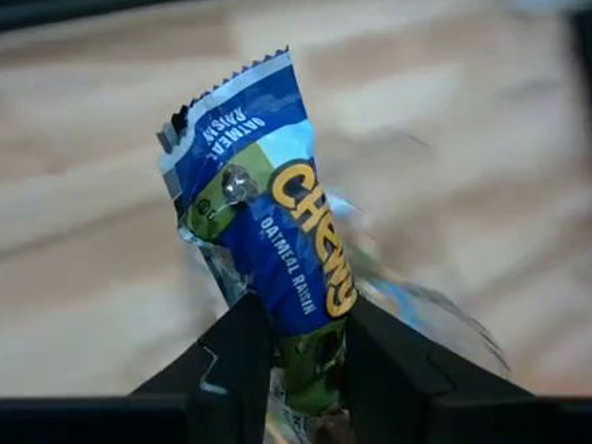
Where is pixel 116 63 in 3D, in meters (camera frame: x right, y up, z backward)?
(-0.126, 0.111, -0.295)

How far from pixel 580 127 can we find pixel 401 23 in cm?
24.9

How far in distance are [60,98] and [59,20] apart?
5.1 centimetres

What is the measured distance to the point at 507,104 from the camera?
45.2 centimetres

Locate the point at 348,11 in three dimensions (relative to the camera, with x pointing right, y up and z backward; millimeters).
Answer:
(44, 180, -376)

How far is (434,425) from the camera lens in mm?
54

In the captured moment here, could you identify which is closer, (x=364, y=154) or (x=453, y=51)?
(x=364, y=154)

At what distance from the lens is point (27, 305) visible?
0.27 metres

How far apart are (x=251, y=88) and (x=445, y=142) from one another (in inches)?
14.60

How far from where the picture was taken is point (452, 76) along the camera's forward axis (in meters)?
0.42

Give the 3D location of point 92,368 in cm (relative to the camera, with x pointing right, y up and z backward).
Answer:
(-13.9, -10.0, -28.3)

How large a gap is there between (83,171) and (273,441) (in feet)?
0.81

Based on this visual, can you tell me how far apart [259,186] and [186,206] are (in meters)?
0.01

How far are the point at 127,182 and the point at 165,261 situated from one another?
6.2 centimetres

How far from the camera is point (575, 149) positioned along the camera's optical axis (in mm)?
493

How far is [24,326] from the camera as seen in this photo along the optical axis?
267 millimetres

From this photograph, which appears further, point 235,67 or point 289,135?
point 235,67

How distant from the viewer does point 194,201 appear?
80 millimetres

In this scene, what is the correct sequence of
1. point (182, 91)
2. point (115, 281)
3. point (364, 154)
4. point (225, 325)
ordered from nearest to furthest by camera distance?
point (225, 325) < point (115, 281) < point (182, 91) < point (364, 154)

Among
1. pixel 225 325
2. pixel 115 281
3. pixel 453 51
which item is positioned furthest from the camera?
pixel 453 51

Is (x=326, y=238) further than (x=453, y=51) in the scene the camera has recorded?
No

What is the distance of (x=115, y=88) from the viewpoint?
0.29 m

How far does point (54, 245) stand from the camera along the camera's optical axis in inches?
10.85
